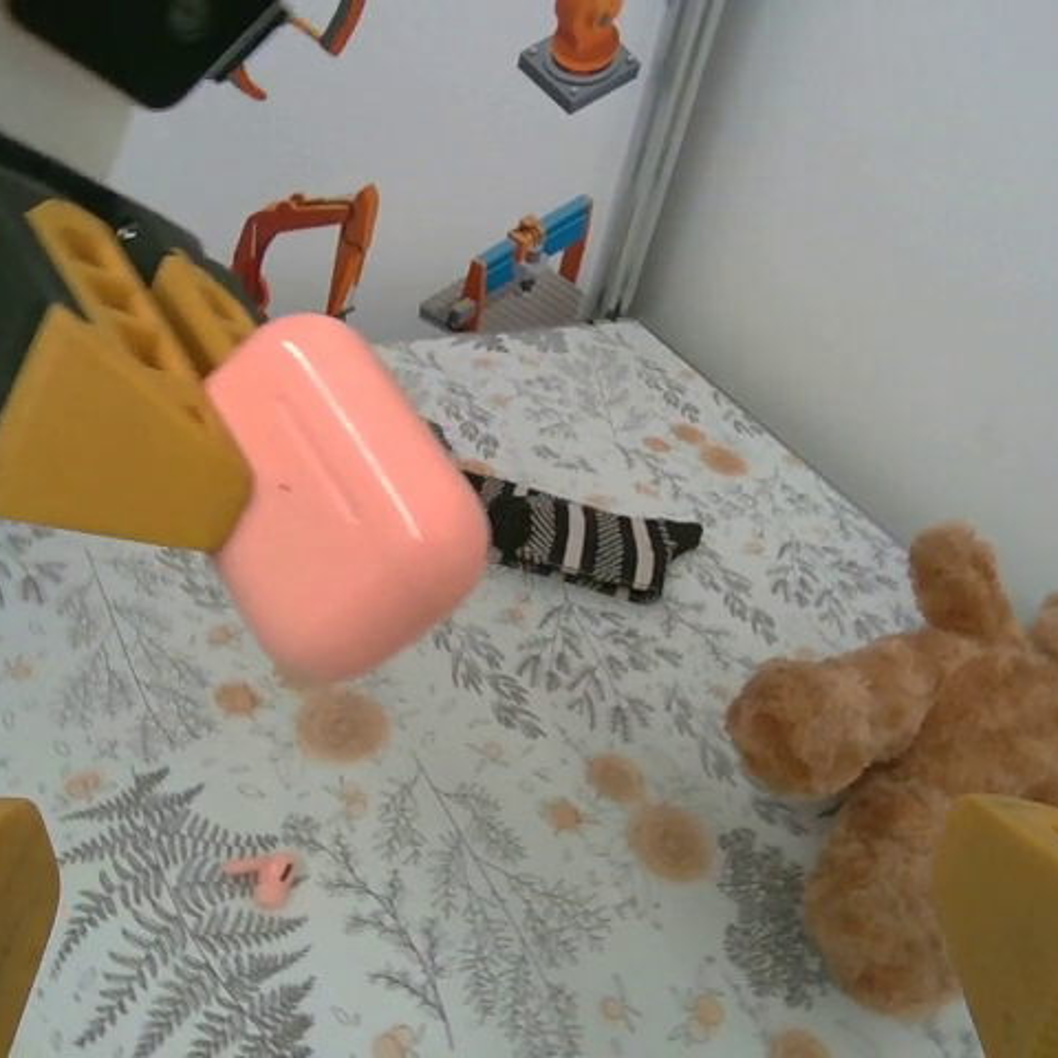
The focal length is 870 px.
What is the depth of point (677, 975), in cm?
37.7
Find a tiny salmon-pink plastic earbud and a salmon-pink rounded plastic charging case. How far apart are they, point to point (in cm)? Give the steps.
Tiny salmon-pink plastic earbud: at (267, 873), depth: about 36.8 cm
Salmon-pink rounded plastic charging case: at (344, 497), depth: about 13.6 cm
Difference across the image: about 16.8 cm
Depth difference = 36.8 - 13.6 = 23.2 cm
Distance = sqrt(difference across the image^2 + depth difference^2) = sqrt(16.8^2 + 23.2^2) = 28.6 cm
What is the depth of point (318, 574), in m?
0.137
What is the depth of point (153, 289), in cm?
17.6
